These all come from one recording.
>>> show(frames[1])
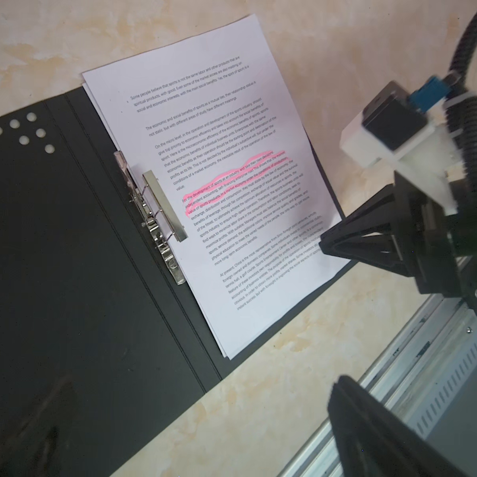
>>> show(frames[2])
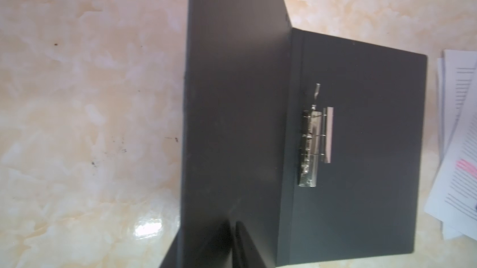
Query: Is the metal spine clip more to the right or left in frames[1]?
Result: left
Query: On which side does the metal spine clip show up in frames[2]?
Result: right
